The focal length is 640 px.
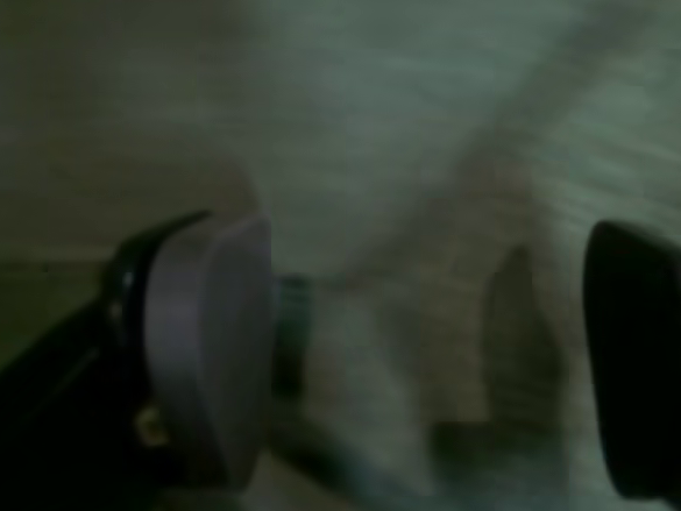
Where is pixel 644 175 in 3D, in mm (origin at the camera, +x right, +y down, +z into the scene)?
(69, -18, 140)

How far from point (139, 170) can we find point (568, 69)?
93mm

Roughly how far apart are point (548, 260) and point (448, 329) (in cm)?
2.8

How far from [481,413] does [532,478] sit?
21 millimetres

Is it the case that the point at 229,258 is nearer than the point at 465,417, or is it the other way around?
the point at 229,258

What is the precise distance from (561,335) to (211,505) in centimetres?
9.1

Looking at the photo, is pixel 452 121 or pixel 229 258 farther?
pixel 452 121

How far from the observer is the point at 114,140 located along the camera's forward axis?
139 mm

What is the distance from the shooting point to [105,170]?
14.0 centimetres

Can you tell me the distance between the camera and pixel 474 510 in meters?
0.14

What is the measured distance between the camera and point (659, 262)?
0.258 feet

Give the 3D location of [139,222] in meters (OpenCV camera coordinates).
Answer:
(-0.041, -0.006, 0.141)

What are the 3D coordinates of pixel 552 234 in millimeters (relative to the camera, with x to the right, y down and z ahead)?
(48, -5, 141)

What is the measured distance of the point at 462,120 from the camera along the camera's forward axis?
0.455 feet

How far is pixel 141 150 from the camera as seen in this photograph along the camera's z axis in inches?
5.50

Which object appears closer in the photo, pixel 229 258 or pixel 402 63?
pixel 229 258

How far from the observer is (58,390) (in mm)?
72

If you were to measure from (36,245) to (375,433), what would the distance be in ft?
0.27

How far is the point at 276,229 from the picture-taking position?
141 mm

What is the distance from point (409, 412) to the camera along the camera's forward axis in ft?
0.47

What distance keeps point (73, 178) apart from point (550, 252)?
0.10 m
